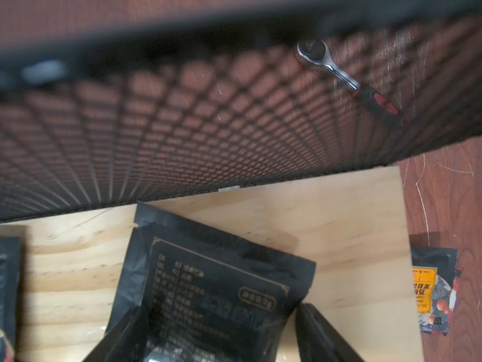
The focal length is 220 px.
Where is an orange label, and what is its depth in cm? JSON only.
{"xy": [424, 275], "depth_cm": 25.0}
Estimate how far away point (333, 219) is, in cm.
9.6
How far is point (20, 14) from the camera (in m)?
0.262
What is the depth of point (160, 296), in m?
0.091
